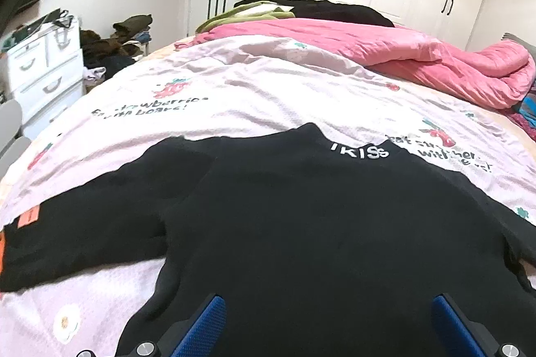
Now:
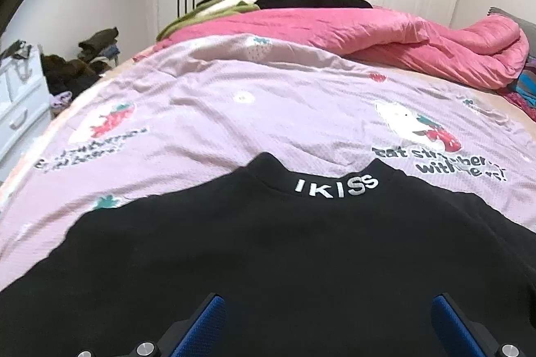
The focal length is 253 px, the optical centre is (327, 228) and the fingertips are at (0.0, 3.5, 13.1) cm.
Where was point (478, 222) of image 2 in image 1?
[463, 191]
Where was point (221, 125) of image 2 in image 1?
[273, 103]
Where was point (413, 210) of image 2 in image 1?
[413, 173]
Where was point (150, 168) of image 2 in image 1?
[216, 123]
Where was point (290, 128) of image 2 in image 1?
[324, 112]
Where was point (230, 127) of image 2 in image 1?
[280, 105]
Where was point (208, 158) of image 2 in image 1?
[266, 122]
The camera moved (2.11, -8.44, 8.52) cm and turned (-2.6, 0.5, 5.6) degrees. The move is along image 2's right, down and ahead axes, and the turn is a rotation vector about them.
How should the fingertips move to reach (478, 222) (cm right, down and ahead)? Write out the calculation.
In image 1: (463, 191)
Lens distortion: too large to triangulate
Depth ≈ 23.5 cm
Right of the camera ≈ 16.1 cm
Down from the camera ≈ -0.6 cm
From the fingertips = (right, down, depth) − fingertips = (16.1, -0.6, 23.5) − (0.0, 3.5, 13.1) = (16.1, -4.1, 10.4) cm
Between the fingers? no
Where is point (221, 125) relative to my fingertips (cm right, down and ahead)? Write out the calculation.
In image 1: (273, 103)
Lens distortion: too large to triangulate
Depth ≈ 28.7 cm
Right of the camera ≈ -13.6 cm
Down from the camera ≈ -13.2 cm
From the fingertips = (right, down, depth) − fingertips = (-13.6, -13.2, 28.7) − (0.0, 3.5, 13.1) = (-13.6, -16.7, 15.6) cm
Between the fingers? no
